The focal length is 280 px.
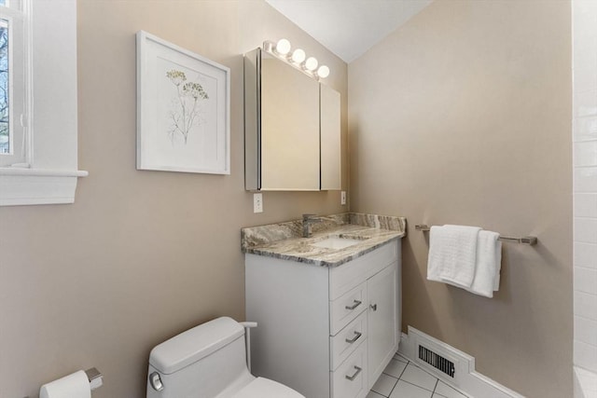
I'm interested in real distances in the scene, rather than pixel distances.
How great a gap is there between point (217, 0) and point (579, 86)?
1.74 meters

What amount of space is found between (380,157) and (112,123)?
1.78m

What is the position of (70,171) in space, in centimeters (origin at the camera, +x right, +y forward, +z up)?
(-74, 91, 9)

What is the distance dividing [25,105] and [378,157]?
201 centimetres

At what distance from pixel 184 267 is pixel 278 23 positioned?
1.56 meters

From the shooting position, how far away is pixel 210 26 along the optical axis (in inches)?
54.2

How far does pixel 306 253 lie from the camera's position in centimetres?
139

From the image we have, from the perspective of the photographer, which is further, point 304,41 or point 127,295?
point 304,41

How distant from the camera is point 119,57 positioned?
1063 millimetres

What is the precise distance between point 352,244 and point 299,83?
3.49ft

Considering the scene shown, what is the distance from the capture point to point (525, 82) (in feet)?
4.74

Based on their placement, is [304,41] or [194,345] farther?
[304,41]

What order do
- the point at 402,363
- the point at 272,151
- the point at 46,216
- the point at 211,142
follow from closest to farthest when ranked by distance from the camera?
the point at 46,216 → the point at 211,142 → the point at 272,151 → the point at 402,363

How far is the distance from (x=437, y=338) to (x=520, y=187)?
1.10 metres

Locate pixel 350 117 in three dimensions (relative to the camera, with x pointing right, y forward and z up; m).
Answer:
(0.45, 2.45, 0.71)

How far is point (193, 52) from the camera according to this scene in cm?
127

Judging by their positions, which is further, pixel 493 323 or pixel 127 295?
pixel 493 323

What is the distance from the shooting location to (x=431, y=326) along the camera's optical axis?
1926mm

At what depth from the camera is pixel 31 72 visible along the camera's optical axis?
0.86 m

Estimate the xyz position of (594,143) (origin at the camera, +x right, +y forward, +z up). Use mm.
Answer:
(1284, 1218, 243)

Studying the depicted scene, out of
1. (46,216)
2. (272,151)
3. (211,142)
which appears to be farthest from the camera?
(272,151)

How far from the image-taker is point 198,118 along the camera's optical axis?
1299 mm

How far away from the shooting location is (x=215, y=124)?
1376 mm
